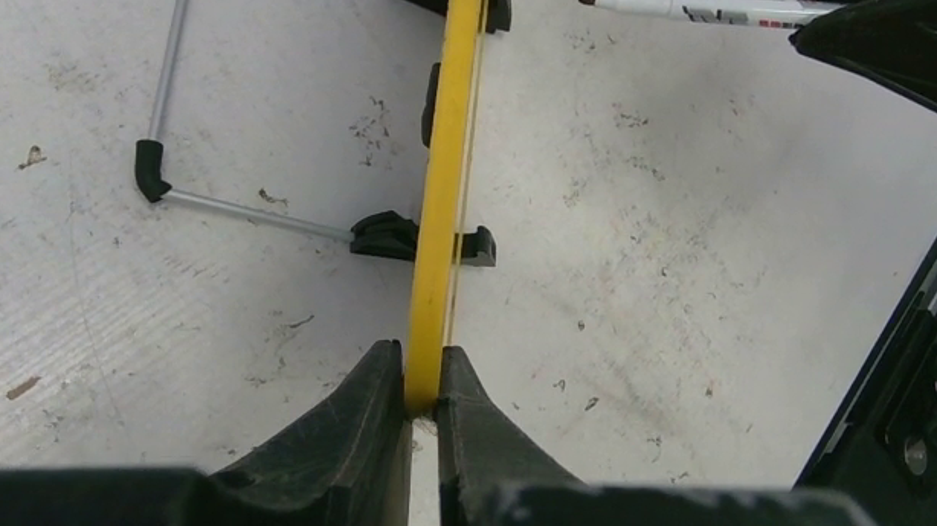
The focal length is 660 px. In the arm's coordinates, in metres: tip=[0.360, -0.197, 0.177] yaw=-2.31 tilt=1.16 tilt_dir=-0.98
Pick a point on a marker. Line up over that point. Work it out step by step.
Marker: at (702, 8)
Going straight down, the gripper lands at: (259, 387)
Offset right in the image ≈ 0.126 m
Offset up in the image ≈ 0.142 m
Image right, in the arm's axes = (cos(yaw), sin(yaw)) = (cos(-2.31), sin(-2.31)) = (-0.674, -0.739)
Image up, in the arm's axes = (-sin(yaw), cos(yaw)) = (0.739, -0.674)
Move = offset right · image right + offset up · image up = 0.126 · (-0.674, -0.739) + 0.142 · (0.739, -0.674) = (0.020, -0.189) m
Goal = tip + move = (0.360, -0.197) + (0.020, -0.189) = (0.380, -0.386) m
Length of the move = √(0.020² + (-0.189)²) = 0.190 m
Already lined up (within 0.02 m)? 0.190 ≥ 0.02, so no
